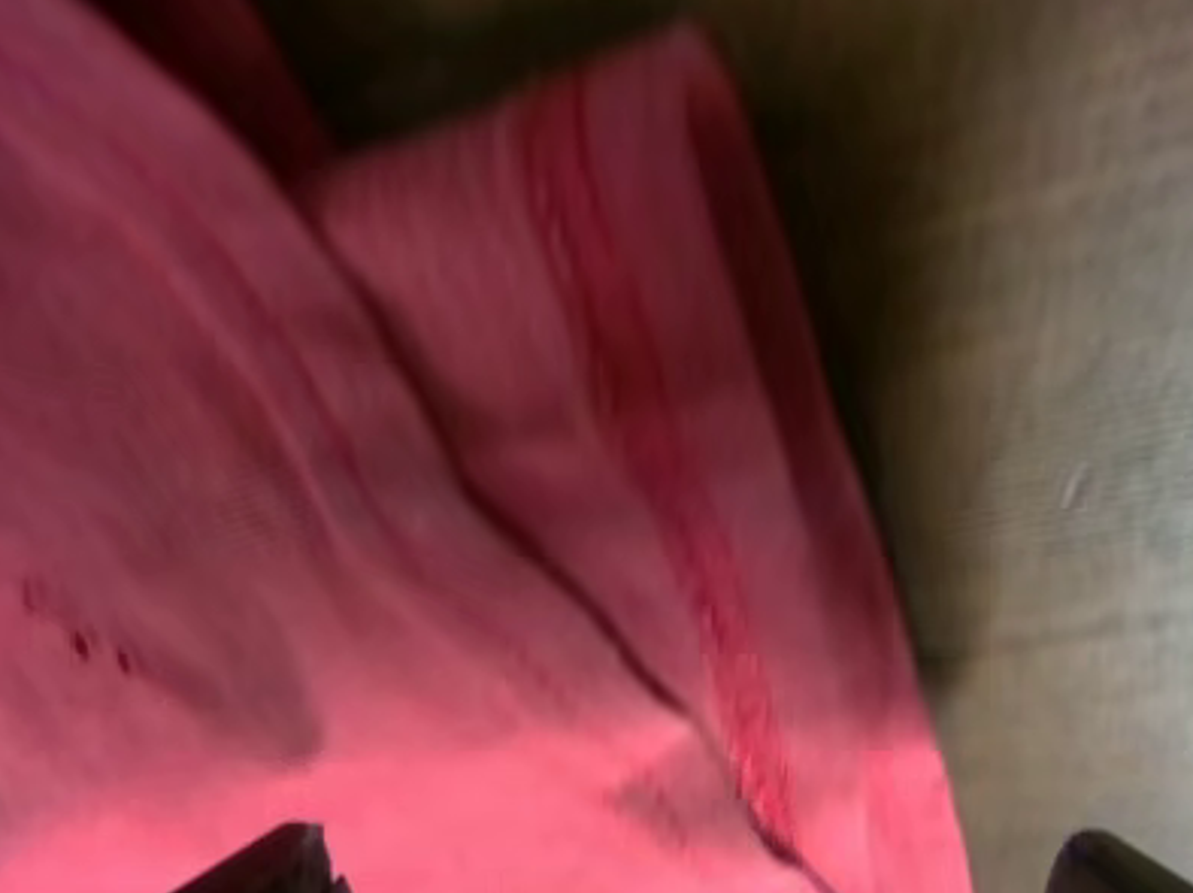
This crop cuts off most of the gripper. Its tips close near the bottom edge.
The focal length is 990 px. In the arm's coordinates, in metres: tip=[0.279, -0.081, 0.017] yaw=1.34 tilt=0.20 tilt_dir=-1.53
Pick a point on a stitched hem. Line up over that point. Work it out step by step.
Stitched hem: at (700, 552)
Spot straight below the gripper: (729, 720)
Offset right in the picture ≈ -0.004 m
Offset up in the picture ≈ 0.022 m
Picture right, in the arm's axes = (cos(yaw), sin(yaw)) = (cos(1.34), sin(1.34)) = (0.229, 0.973)
Picture up, in the arm's axes = (-sin(yaw), cos(yaw)) = (-0.973, 0.229)
Move = offset right · picture right + offset up · picture up = -0.004 · (0.229, 0.973) + 0.022 · (-0.973, 0.229) = (-0.022, 0.001) m
New position = tip + move = (0.279, -0.081) + (-0.022, 0.001) = (0.257, -0.080) m
Distance to move = √((-0.022)² + 0.001²) = 0.022 m
Lined up to begin with (within 0.02 m)? 0.022 ≥ 0.02, so no
